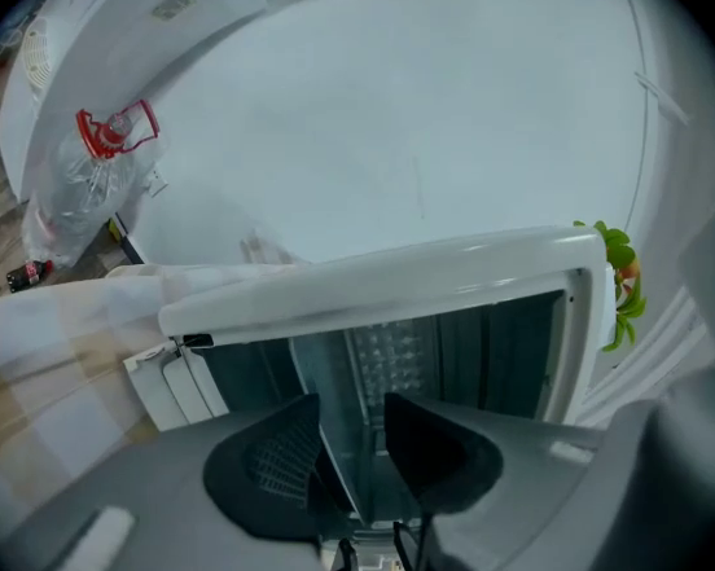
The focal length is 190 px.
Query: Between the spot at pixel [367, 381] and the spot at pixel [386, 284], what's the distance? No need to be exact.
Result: About 34 cm
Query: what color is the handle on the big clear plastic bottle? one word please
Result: red
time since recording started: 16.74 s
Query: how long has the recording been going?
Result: it's been going for 16.74 seconds.
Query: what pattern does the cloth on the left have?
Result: beige and white checks
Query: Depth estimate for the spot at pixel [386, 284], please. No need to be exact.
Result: About 7 cm
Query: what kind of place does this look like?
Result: it looks like an indoor room with a white appliance in it.
